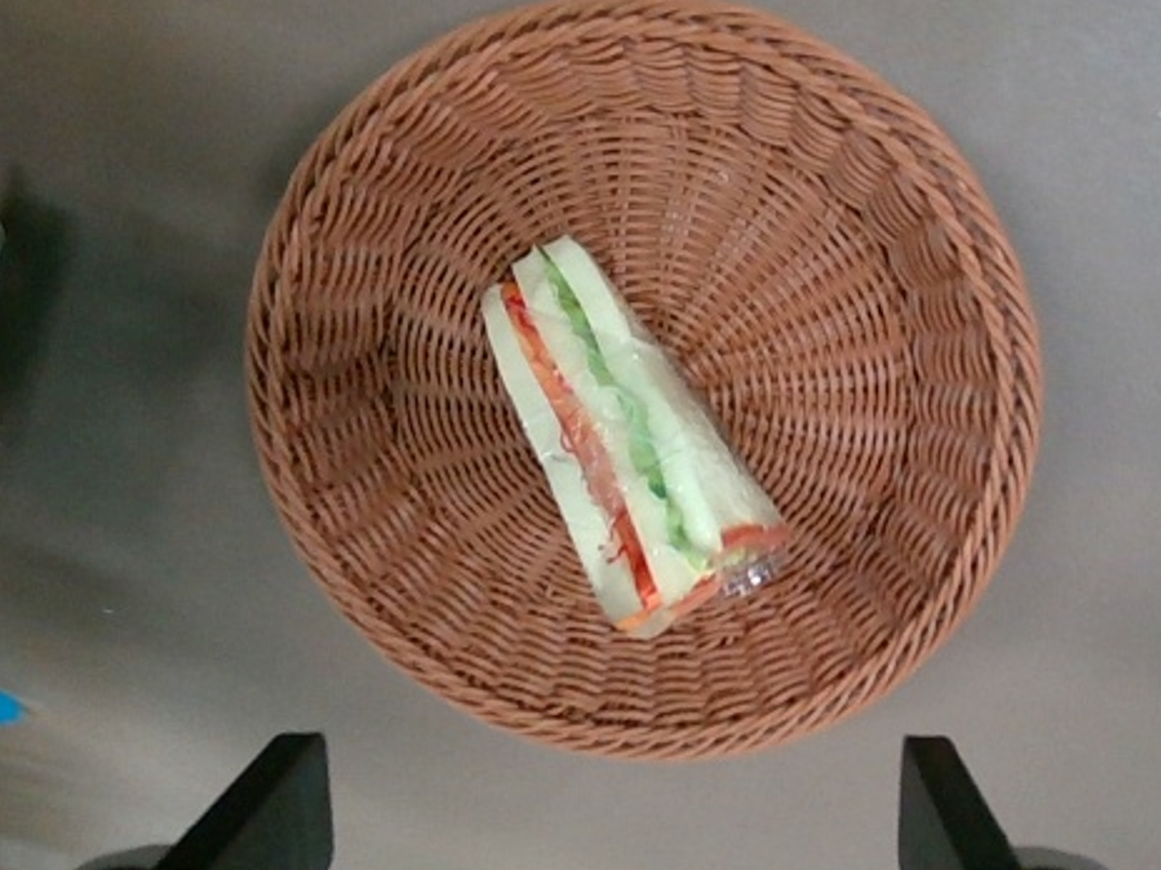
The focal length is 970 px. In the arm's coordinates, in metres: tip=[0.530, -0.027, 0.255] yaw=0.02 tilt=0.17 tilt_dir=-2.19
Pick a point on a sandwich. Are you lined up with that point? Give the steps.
Sandwich: at (626, 438)
Spot straight below the gripper: (704, 450)
Offset right in the picture ≈ -0.026 m
Offset up in the picture ≈ 0.005 m
Picture right, in the arm's axes = (cos(yaw), sin(yaw)) = (cos(0.02), sin(0.02)) = (1.000, 0.020)
Picture up, in the arm's axes = (-sin(yaw), cos(yaw)) = (-0.020, 1.000)
Move = offset right × picture right + offset up × picture up = -0.026 × (1.000, 0.020) + 0.005 × (-0.020, 1.000) = (-0.026, 0.004) m
Goal = tip + move = (0.530, -0.027) + (-0.026, 0.004) = (0.504, -0.023) m
Distance to move = √((-0.026)² + 0.004²) = 0.026 m
Lined up (within 0.02 m)? 0.026 ≥ 0.02, so no
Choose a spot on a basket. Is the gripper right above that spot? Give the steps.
Basket: at (364, 201)
Spot straight below the gripper: (704, 450)
Offset right in the picture ≈ -0.128 m
Offset up in the picture ≈ 0.078 m
Picture right, in the arm's axes = (cos(yaw), sin(yaw)) = (cos(0.02), sin(0.02)) = (1.000, 0.020)
Picture up, in the arm's axes = (-sin(yaw), cos(yaw)) = (-0.020, 1.000)
Move = offset right × picture right + offset up × picture up = -0.128 × (1.000, 0.020) + 0.078 × (-0.020, 1.000) = (-0.130, 0.075) m
Goal = tip + move = (0.530, -0.027) + (-0.130, 0.075) = (0.400, 0.048) m
Distance to move = √((-0.130)² + 0.075²) = 0.150 m
Lined up (within 0.02 m)? 0.150 ≥ 0.02, so no
